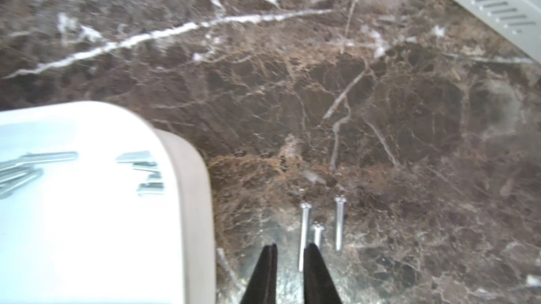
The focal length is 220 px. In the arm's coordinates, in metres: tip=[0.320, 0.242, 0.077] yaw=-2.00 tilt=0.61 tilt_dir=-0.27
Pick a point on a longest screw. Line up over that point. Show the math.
Longest screw: pixel (304, 235)
Where the gripper would land: (297, 222)
Offset right in the image ≈ 0.005 m
Offset up in the image ≈ -0.008 m
Image right, in the arm's axes = (cos(yaw), sin(yaw)) = (cos(-2.00), sin(-2.00)) = (-0.416, -0.909)
Image up, in the arm's axes = (-sin(yaw), cos(yaw)) = (0.909, -0.416)
Move = offset right · image right + offset up · image up = 0.005 · (-0.416, -0.909) + (-0.008) · (0.909, -0.416) = (-0.009, -0.001) m
Target = tip + move = (0.320, 0.242) + (-0.009, -0.001) = (0.311, 0.241) m
Length of the move = √((-0.009)² + (-0.001)²) = 0.009 m
Lined up before moving (within 0.02 m)? 0.009 < 0.02, so yes
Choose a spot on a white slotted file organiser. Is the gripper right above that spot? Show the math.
White slotted file organiser: pixel (521, 0)
Where the gripper would land: (297, 222)
Offset right in the image ≈ 0.135 m
Offset up in the image ≈ 0.129 m
Image right, in the arm's axes = (cos(yaw), sin(yaw)) = (cos(-2.00), sin(-2.00)) = (-0.416, -0.909)
Image up, in the arm's axes = (-sin(yaw), cos(yaw)) = (0.909, -0.416)
Move = offset right · image right + offset up · image up = 0.135 · (-0.416, -0.909) + 0.129 · (0.909, -0.416) = (0.061, -0.176) m
Target = tip + move = (0.320, 0.242) + (0.061, -0.176) = (0.381, 0.066) m
Length of the move = √(0.061² + (-0.176)²) = 0.186 m
Lined up (within 0.02 m)? 0.186 ≥ 0.02, so no
